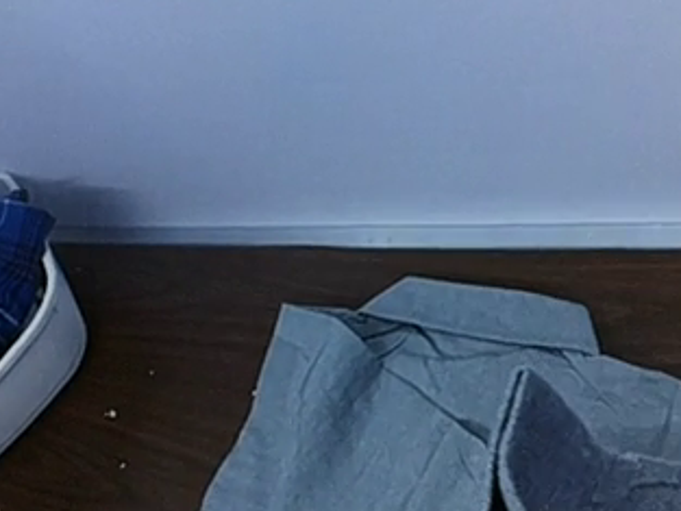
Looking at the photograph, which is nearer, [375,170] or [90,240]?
[375,170]

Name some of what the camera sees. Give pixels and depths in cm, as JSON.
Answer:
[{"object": "basket", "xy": [7, 388], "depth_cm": 56.3}]

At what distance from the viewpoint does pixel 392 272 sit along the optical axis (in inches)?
21.62

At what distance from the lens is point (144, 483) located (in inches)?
20.36

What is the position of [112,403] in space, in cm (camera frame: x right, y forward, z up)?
(-19.2, 58.9, -12.2)

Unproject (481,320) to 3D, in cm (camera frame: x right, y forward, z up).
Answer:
(9.1, 47.2, -4.3)

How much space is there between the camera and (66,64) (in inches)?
23.63

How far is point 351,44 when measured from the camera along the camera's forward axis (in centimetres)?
46.7

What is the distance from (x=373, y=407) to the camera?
469 millimetres

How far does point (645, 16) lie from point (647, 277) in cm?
17.1

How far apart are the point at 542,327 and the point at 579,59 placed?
0.17 m

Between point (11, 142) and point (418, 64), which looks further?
point (11, 142)

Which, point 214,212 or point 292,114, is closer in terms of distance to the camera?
point 292,114

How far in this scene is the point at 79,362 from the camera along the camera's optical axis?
24.80 inches

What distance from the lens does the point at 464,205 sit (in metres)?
0.55

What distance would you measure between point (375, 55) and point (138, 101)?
236 mm

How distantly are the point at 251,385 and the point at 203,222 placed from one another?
226 millimetres

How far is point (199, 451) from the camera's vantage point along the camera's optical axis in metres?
0.52
